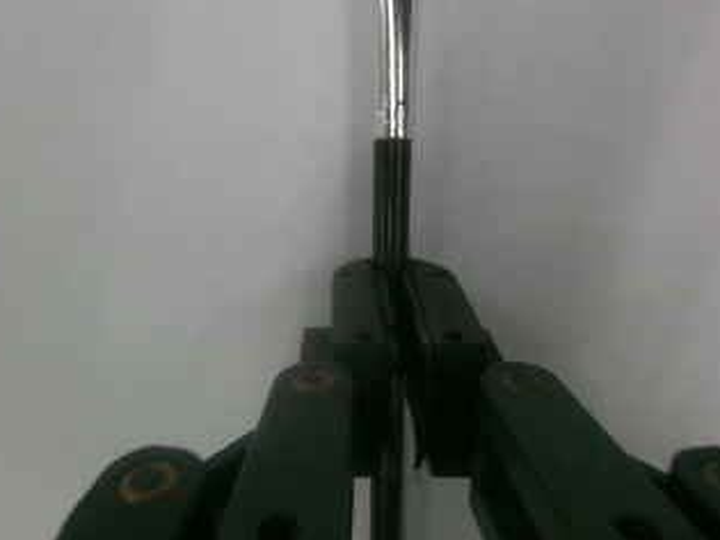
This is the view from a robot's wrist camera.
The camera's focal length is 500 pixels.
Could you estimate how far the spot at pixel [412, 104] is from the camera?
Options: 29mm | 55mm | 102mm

102mm

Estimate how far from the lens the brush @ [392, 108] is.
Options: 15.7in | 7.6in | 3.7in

3.7in

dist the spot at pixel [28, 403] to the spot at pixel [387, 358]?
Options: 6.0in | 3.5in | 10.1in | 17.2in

3.5in

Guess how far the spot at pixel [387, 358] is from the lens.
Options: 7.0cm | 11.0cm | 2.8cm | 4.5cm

7.0cm

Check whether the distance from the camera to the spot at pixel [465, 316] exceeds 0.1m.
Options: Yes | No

No

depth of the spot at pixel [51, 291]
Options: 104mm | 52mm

104mm

